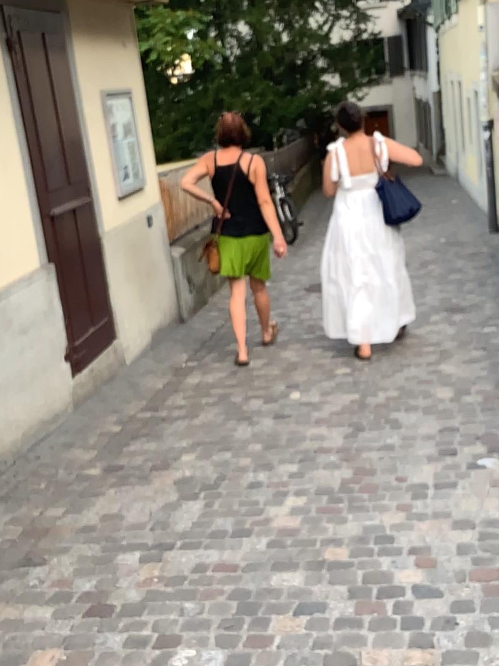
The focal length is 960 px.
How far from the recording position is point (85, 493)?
4.33 meters

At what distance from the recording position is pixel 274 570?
11.0ft

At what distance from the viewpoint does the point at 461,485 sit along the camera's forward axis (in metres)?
3.92

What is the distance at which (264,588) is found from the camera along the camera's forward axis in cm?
323

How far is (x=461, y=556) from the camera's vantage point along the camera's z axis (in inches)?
129

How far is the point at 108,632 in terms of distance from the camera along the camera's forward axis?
305 centimetres
